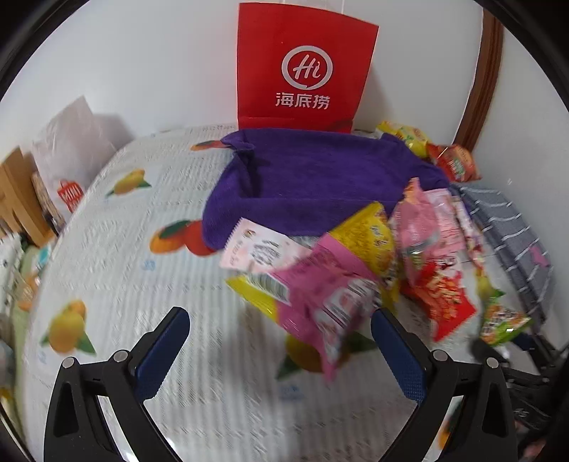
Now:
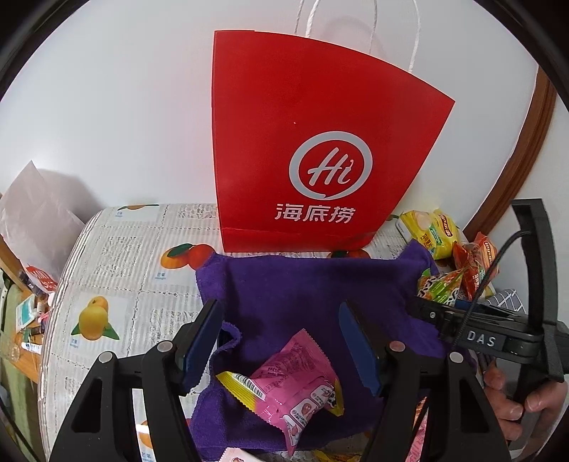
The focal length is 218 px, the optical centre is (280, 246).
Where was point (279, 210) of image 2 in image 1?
[278, 98]
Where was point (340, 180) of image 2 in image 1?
[314, 75]
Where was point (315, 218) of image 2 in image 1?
[303, 104]
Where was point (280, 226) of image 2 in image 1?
[279, 112]
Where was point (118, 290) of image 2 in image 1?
[154, 165]
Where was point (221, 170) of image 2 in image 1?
[241, 71]
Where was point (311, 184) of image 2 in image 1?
[296, 78]
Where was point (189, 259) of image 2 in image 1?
[213, 145]
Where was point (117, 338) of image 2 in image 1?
[150, 186]
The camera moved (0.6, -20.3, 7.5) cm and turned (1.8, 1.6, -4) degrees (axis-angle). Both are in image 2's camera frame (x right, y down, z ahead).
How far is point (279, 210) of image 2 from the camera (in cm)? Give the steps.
In image 1: (278, 98)
Lens distortion: too large to triangulate
Depth by eye ≈ 24.4 cm
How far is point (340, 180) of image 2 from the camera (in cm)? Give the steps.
In image 1: (314, 75)
Lens distortion: too large to triangulate
Depth by eye ≈ 21.1 cm
